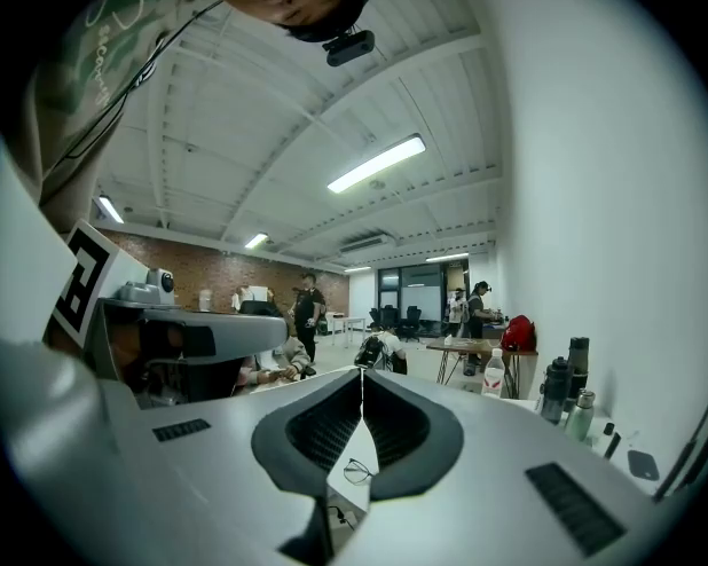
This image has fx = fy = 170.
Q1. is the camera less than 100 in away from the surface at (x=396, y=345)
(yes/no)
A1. Yes

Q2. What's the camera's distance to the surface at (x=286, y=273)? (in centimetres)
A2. 453.8 cm from the camera.

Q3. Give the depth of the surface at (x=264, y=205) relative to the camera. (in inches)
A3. The surface at (x=264, y=205) sits about 107.7 in away.

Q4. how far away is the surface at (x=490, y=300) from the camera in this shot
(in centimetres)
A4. It's 325.1 cm away.

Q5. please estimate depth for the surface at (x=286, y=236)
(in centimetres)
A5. Somewhere near 393.5 cm.

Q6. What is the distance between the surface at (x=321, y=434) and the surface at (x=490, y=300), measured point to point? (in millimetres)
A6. Straight line: 4453 mm.

